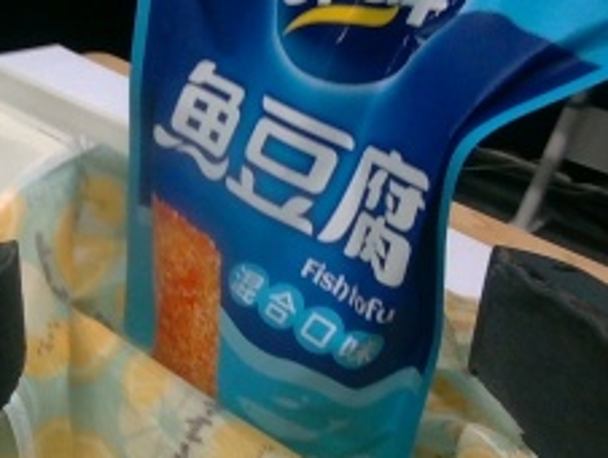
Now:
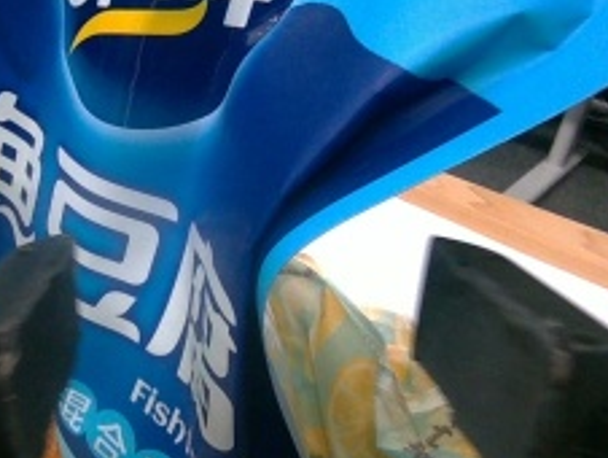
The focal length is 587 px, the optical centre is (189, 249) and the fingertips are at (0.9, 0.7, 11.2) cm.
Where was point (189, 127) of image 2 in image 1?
[372, 87]
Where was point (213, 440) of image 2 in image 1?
[387, 279]
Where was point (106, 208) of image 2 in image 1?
[303, 137]
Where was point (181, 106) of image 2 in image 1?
[370, 71]
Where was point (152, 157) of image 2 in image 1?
[341, 104]
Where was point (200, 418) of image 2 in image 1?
[376, 267]
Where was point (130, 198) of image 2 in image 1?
[322, 130]
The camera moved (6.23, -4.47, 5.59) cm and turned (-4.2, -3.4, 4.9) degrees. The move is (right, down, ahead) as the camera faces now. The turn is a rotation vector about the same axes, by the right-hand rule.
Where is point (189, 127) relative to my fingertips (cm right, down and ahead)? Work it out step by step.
Match in image 1: (372, 87)
Lens distortion: small
Without the rotation = (372, 87) rotated by (4.2, 3.4, -4.9) degrees = (399, 18)
Shift in x = 399 − 189 = 210 px
Pixels from centre = 399 − 189 = 210 px
Depth = (focal length × move right − pixels from centre × move ahead) ÷ shift = (587 × 6.23 − 210 × 5.59) ÷ 210 = (3657.01 − 1173.9) ÷ 210 = 2483.11 ÷ 210 = 11.8 cm
Right of the camera = (x − centre x) × depth ÷ focal length = (189 − 189) × 11.8 ÷ 587 = 0.0 cm
Down from the camera = (y − centre y) × depth ÷ focal length = (127 − 249) × 11.8 ÷ 587 = -2.5 cm
Offset = (right, down, depth) − fingertips = (0.0, -2.5, 11.8) − (0.9, 0.7, 11.2) = (-0.9, -3.2, 0.6) cm
If I closed now, would that point be between the fingertips? no
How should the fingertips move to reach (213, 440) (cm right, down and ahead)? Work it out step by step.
Match in image 1: (387, 279)
Lens distortion: small
Without the rotation = (387, 279) rotated by (4.2, 3.4, -4.9) degrees = (427, 217)
Shift in y = 217 − 440 = -223 px
Pixels from centre = 217 − 249 = -32 px
Depth = (focal length × move down − pixels from centre × move ahead) ÷ shift = (587 × (-4.47) − (-32) × 5.59) ÷ (-223) = (-2623.89 − (-178.88)) ÷ (-223) = -2445.01 ÷ (-223) = 11.0 cm
Right of the camera = (x − centre x) × depth ÷ focal length = (213 − 189) × 11.0 ÷ 587 = 0.4 cm
Down from the camera = (y − centre y) × depth ÷ focal length = (440 − 249) × 11.0 ÷ 587 = 3.6 cm
Offset = (right, down, depth) − fingertips = (0.4, 3.6, 11.0) − (0.9, 0.7, 11.2) = (-0.5, 2.9, -0.2) cm
If I closed now, would that point be between the fingertips? no
